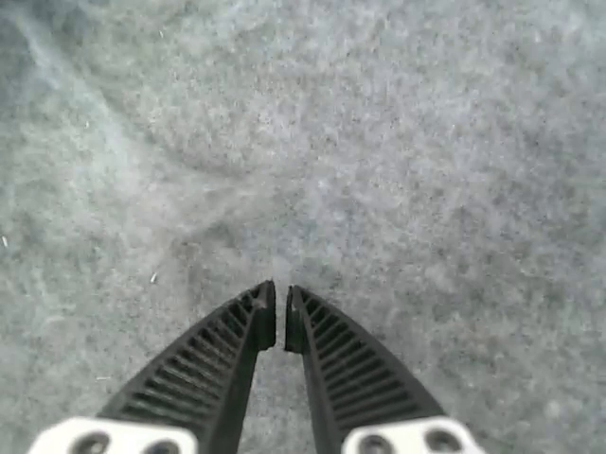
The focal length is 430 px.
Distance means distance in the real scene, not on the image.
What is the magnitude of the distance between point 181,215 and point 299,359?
0.060 metres

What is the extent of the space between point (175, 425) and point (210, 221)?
73 mm

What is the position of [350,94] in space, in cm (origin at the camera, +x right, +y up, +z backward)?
(1.3, 4.6, -14.8)

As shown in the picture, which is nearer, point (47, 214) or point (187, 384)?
point (187, 384)

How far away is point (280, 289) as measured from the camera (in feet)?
0.455

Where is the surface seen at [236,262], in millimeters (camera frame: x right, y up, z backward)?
(-25, -12, -140)

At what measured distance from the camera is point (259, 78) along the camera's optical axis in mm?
150

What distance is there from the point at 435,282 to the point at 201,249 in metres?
0.077

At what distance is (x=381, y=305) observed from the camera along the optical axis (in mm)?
138

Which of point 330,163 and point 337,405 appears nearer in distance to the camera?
point 337,405

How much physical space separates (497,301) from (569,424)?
4.3cm

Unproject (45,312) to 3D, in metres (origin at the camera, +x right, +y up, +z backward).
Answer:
(-0.085, -0.027, -0.136)

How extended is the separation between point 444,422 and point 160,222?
102 mm

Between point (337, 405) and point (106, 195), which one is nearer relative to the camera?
point (337, 405)

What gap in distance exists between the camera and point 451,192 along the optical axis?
0.143 m

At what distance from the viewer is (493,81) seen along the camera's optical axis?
0.149 m

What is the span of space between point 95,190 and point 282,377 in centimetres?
8.7

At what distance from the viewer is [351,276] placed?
14.0 cm

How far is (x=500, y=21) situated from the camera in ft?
0.498

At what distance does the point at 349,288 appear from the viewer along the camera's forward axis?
0.139 metres

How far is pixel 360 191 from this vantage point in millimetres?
143
